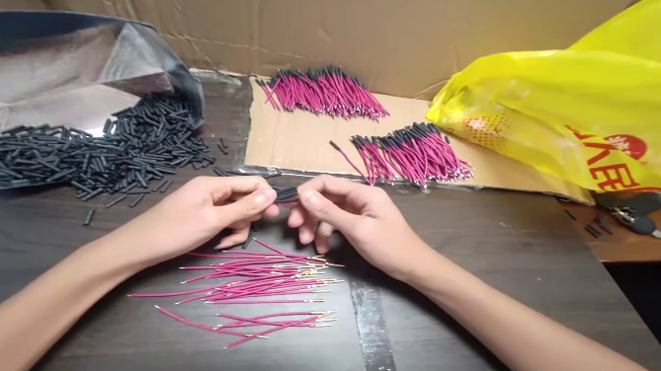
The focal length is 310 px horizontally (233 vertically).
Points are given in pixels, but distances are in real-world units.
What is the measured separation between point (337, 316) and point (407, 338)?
0.059 m

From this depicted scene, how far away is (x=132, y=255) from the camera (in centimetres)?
18.9

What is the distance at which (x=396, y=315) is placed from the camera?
251mm

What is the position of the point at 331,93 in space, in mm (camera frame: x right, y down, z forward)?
(1, -158, 418)

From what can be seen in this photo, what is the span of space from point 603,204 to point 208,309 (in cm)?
49.5

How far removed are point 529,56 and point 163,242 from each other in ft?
1.369

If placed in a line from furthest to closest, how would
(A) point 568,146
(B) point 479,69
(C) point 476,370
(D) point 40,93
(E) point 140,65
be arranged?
(B) point 479,69 > (A) point 568,146 > (E) point 140,65 > (D) point 40,93 > (C) point 476,370

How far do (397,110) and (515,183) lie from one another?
19.8cm

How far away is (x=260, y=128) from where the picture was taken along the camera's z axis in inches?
14.75

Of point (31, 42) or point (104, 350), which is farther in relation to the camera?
point (31, 42)

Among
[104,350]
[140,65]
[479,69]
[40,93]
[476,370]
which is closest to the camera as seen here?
[104,350]

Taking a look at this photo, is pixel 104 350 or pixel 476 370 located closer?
pixel 104 350

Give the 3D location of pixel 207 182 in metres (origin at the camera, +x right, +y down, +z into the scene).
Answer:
(-0.093, -0.002, 0.232)

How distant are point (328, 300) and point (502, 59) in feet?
1.276

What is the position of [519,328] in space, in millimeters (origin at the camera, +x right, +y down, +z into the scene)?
(129, 130, 211)

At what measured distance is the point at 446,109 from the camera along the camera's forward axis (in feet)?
1.456

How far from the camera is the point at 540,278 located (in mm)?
301

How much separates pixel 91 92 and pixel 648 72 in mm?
472

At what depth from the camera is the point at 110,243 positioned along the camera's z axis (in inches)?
7.56

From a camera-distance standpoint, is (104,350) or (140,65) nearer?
(104,350)

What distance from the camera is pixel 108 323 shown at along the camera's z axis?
0.678 feet

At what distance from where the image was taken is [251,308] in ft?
0.755

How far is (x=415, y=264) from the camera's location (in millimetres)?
228
